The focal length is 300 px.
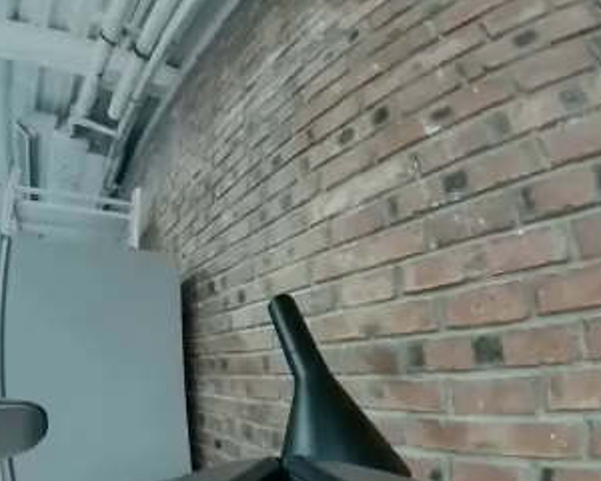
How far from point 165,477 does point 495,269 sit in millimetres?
913

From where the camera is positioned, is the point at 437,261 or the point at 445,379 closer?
the point at 445,379

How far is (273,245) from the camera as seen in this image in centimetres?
68.7

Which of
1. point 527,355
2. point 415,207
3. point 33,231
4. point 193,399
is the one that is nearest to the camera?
point 527,355

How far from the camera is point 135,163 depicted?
1.904 m

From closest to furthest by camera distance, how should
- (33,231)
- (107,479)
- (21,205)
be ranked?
1. (107,479)
2. (21,205)
3. (33,231)

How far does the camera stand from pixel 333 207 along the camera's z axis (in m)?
0.576

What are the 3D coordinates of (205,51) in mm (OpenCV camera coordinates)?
(-415, -869, 1280)

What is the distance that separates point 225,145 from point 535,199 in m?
0.841

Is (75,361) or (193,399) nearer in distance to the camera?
(75,361)

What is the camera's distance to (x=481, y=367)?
13.19 inches

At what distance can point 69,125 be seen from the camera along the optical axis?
154.4 centimetres

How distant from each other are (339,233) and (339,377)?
26.0cm

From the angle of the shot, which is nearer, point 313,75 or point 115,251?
point 313,75

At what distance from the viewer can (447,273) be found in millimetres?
399

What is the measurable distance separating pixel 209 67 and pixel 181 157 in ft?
1.292

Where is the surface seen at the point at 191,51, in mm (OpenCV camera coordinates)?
(-539, -985, 1434)

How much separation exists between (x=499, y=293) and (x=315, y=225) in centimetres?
35.6

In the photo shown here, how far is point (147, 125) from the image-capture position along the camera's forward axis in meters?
1.818

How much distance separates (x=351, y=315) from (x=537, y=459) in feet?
1.138

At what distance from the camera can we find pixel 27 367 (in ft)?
1.678

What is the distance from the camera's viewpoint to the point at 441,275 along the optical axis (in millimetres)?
404

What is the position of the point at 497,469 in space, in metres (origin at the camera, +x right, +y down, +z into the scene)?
(0.261, 0.280, 0.276)
